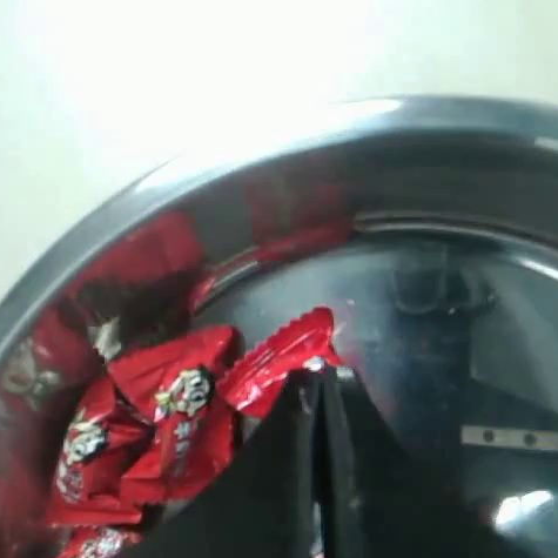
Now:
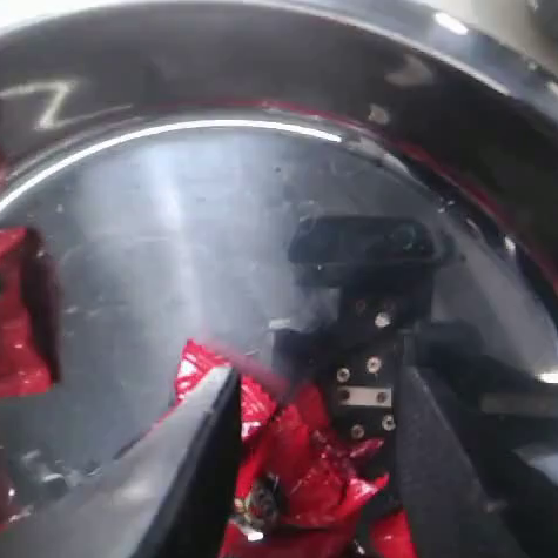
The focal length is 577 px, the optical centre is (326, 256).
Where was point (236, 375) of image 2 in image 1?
on the gripper
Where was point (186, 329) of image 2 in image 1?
hidden
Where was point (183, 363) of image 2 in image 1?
hidden
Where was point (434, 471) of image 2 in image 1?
on the gripper
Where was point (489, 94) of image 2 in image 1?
out of view
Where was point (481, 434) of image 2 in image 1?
on the gripper
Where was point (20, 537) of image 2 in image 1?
on the gripper
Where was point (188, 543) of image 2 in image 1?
on the gripper
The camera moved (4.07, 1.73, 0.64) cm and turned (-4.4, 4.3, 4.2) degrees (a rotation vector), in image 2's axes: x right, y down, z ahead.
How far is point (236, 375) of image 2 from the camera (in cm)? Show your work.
Same point in image 1: it moves with the camera, so can't triangulate
Depth ≈ 11.0 cm
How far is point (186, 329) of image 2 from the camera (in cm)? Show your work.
Same point in image 1: hidden, so can't triangulate
Depth ≈ 14.8 cm
